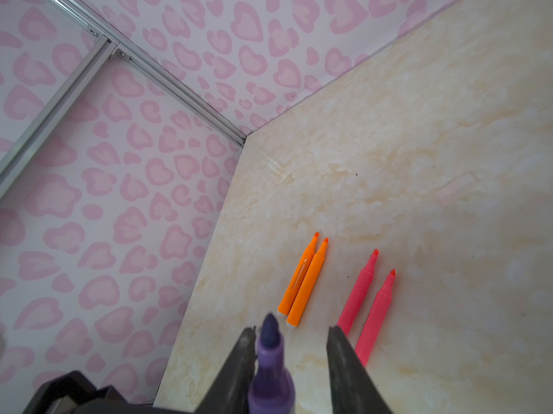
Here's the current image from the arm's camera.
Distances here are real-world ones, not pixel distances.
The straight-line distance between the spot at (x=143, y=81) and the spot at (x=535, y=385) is 86.0 cm.
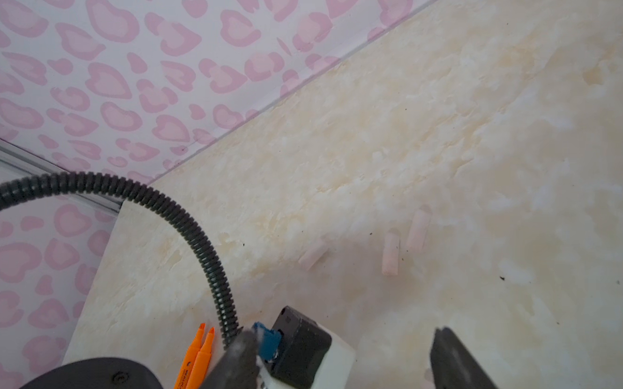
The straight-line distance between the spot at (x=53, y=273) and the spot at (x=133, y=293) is 27.8 cm.
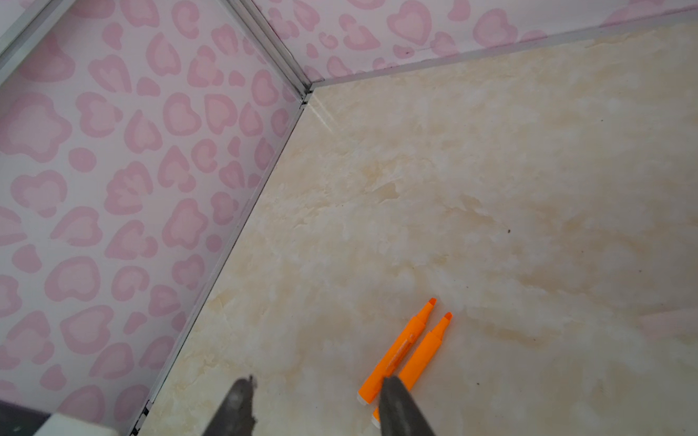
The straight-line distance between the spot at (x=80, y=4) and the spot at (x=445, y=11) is 53.5 cm.
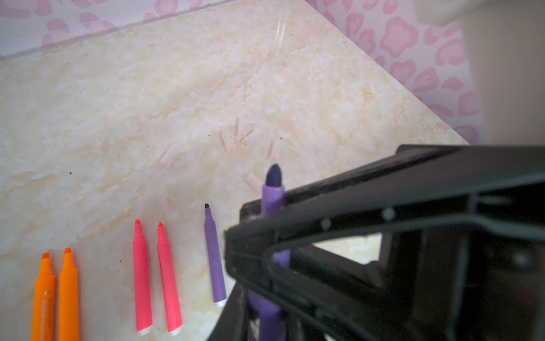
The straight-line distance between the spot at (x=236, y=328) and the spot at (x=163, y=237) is 23.2 cm.
